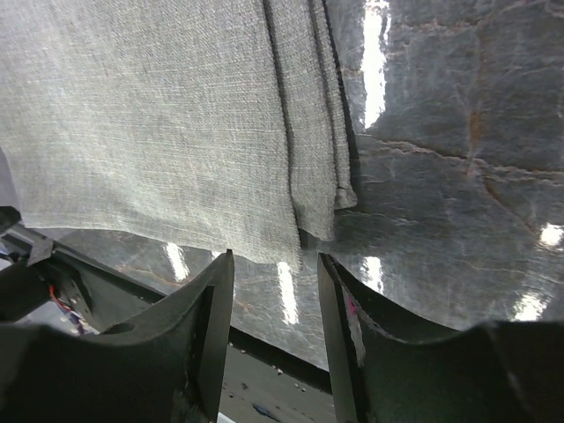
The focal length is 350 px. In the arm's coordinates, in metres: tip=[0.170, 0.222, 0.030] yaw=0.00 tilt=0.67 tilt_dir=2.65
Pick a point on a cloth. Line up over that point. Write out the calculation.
Cloth: at (179, 122)
Where the gripper would land: (288, 248)
Offset right in the picture ≈ -0.067 m
Offset up in the picture ≈ 0.044 m
Picture right, in the arm's axes = (cos(yaw), sin(yaw)) = (cos(0.00), sin(0.00)) = (1.000, 0.000)
Picture up, in the arm's axes = (-sin(yaw), cos(yaw)) = (0.000, 1.000)
Move = offset right × picture right + offset up × picture up = -0.067 × (1.000, 0.000) + 0.044 × (0.000, 1.000) = (-0.067, 0.044) m
New position = tip + move = (0.170, 0.222) + (-0.067, 0.044) = (0.103, 0.266) m
Length of the move = √((-0.067)² + 0.044²) = 0.080 m
Lined up to begin with (within 0.02 m)? 0.080 ≥ 0.02, so no
